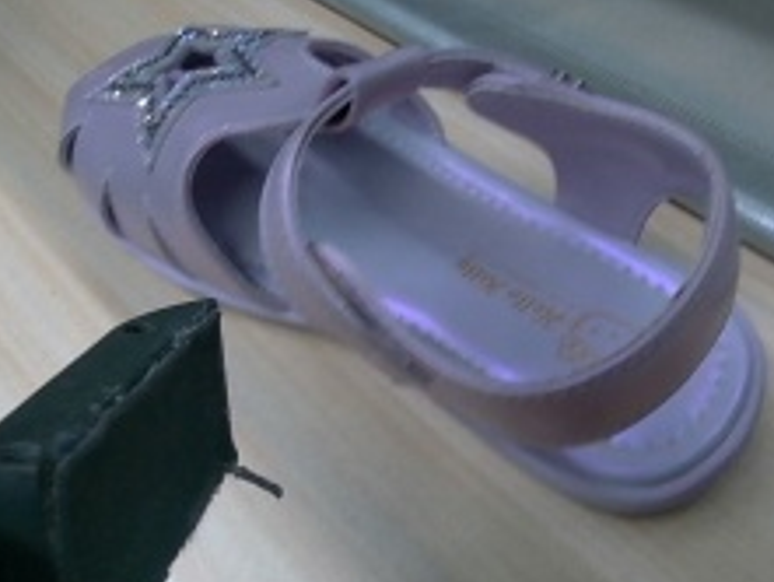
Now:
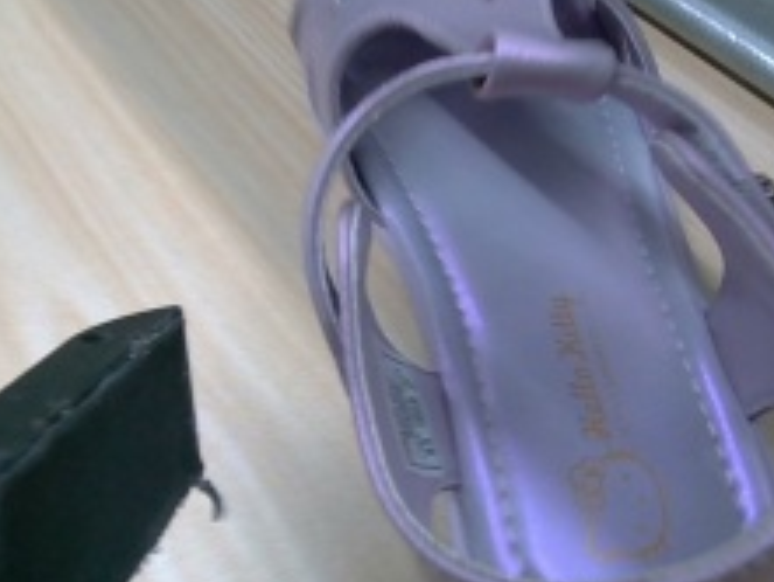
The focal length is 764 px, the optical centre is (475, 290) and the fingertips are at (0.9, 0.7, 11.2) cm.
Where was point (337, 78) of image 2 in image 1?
[191, 208]
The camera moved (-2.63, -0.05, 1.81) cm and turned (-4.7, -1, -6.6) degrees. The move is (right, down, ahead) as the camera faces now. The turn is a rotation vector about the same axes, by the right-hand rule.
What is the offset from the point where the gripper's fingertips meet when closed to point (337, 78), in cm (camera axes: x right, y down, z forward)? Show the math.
Match in image 1: (191, 208)
Lens distortion: small
Without the rotation = (191, 208) rotated by (4.7, 1, 6.6) degrees = (217, 113)
Disparity in x = 217 − 337 = -120 px
Pixels from centre = 217 − 475 = -258 px
Depth = (focal length × move right − pixels from centre × move ahead) ÷ disparity = (764 × (-2.63) − (-258) × 1.81) ÷ (-120) = (-2009.32 − (-466.98)) ÷ (-120) = -1542.34 ÷ (-120) = 12.9 cm
Right of the camera = (x − centre x) × depth ÷ focal length = (337 − 475) × 12.9 ÷ 764 = -2.3 cm
Down from the camera = (y − centre y) × depth ÷ focal length = (78 − 290) × 12.9 ÷ 764 = -3.6 cm
From the fingertips = (right, down, depth) − fingertips = (-2.3, -3.6, 12.9) − (0.9, 0.7, 11.2) = (-3.2, -4.3, 1.7) cm
If I closed now, would that point be between the fingertips? no
